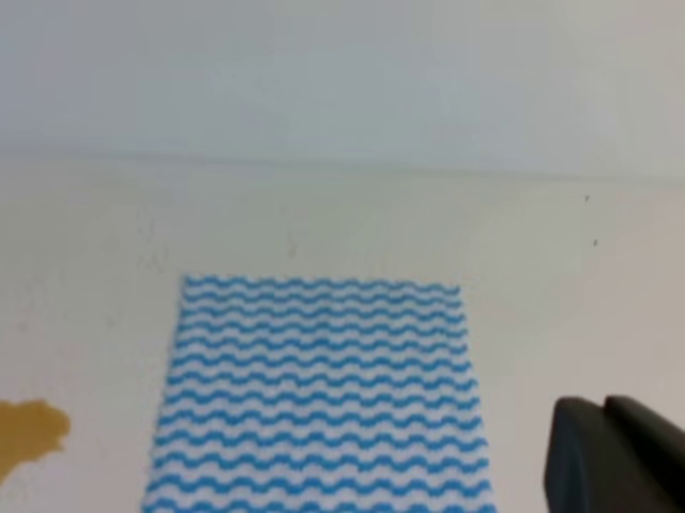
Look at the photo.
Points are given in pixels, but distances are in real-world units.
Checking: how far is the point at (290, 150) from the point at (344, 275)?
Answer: Approximately 14 centimeters.
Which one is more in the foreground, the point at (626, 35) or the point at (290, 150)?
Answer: The point at (626, 35).
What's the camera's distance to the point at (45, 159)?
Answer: Approximately 59 centimeters.
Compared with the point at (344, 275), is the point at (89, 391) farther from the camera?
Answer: No.
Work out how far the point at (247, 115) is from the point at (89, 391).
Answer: Approximately 26 centimeters.
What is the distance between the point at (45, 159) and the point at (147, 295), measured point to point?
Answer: Approximately 19 centimeters.
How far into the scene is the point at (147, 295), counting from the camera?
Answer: Approximately 50 centimeters.
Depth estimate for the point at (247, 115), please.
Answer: Approximately 56 centimeters.
